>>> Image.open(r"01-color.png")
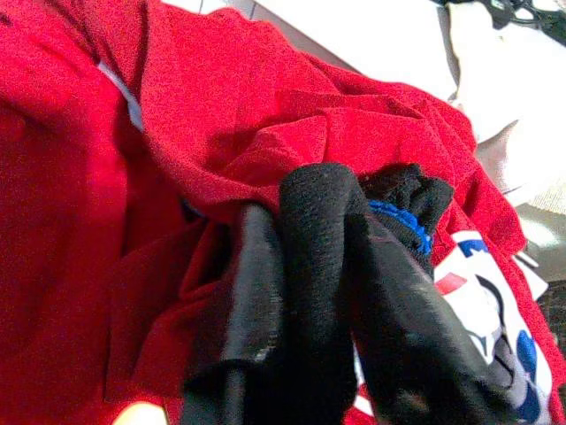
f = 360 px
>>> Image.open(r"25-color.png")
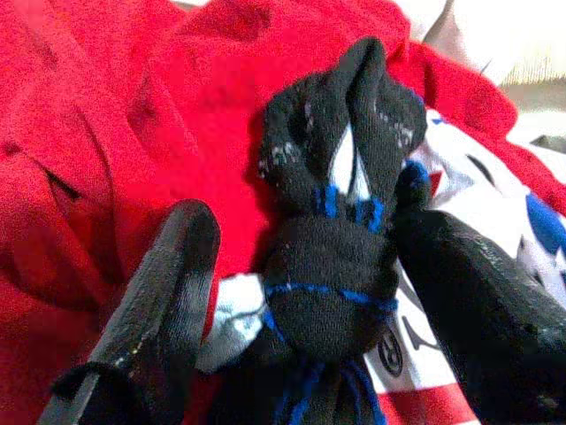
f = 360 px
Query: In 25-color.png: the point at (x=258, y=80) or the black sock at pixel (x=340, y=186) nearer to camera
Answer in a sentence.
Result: I'd say the black sock at pixel (x=340, y=186).
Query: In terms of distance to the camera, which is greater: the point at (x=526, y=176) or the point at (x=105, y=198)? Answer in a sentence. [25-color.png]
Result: The point at (x=526, y=176) is deeper.
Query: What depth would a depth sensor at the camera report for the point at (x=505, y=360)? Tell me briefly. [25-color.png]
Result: Close to 6.1 cm.
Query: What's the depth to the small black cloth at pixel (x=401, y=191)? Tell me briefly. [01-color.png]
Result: About 12.4 cm.
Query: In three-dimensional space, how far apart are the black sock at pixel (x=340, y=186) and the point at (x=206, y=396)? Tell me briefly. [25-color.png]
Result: Straight line: 6.7 cm.
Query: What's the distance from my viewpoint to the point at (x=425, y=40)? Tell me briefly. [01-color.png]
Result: Around 35.4 cm.
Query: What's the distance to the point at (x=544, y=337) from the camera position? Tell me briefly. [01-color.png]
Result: Close to 16.4 cm.
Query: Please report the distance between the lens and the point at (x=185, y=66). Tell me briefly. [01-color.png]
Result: About 14.9 cm.
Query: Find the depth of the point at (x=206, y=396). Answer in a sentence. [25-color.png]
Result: The point at (x=206, y=396) sits about 9.6 cm away.
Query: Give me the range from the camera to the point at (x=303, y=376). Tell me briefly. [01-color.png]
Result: Roughly 6.0 cm.
